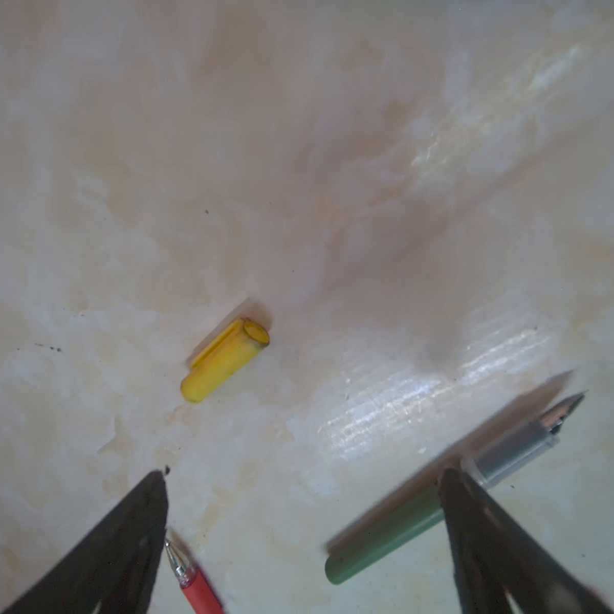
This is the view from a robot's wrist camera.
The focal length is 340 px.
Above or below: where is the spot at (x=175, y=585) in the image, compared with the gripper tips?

In the image, the spot at (x=175, y=585) is below the gripper tips.

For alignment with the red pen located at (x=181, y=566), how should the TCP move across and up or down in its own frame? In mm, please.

Shift 61 millimeters left and 107 millimeters down.

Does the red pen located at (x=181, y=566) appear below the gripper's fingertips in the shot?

Yes.

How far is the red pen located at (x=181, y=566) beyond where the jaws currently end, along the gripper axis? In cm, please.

3.6 centimeters in the pointing direction.

